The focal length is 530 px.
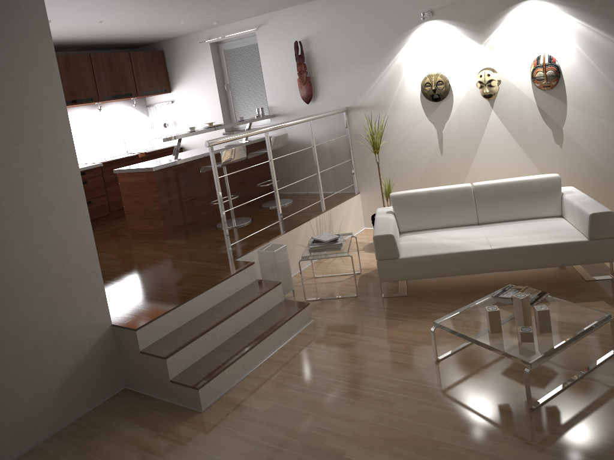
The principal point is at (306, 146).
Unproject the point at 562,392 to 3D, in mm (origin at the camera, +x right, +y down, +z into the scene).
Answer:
(1363, 1315, 2798)

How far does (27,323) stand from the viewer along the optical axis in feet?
10.1

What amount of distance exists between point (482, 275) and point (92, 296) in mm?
3082

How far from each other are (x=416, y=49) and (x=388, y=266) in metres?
2.54

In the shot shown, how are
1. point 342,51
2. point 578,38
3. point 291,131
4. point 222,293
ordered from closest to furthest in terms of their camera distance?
1. point 222,293
2. point 578,38
3. point 342,51
4. point 291,131

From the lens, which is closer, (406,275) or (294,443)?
(294,443)

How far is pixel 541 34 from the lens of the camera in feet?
16.2

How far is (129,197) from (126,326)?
2511 millimetres

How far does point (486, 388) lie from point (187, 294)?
6.89 ft

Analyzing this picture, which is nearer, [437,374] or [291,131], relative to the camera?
[437,374]

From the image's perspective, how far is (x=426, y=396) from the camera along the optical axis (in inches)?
116

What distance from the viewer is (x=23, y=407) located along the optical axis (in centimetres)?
303

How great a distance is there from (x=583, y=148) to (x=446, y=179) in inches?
54.5

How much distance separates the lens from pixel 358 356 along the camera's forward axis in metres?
3.49

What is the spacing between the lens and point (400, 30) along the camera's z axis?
224 inches

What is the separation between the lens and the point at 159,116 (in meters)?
8.14

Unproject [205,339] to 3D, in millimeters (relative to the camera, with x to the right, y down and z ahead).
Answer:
(-683, 1305, 3531)

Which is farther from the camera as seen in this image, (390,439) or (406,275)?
(406,275)

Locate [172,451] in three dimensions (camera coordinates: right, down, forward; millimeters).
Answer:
(-721, 1644, 2826)

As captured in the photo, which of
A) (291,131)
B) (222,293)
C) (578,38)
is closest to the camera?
(222,293)

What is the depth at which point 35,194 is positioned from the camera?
3163mm

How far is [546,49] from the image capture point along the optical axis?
16.2ft

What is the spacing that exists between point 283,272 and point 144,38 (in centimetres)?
418
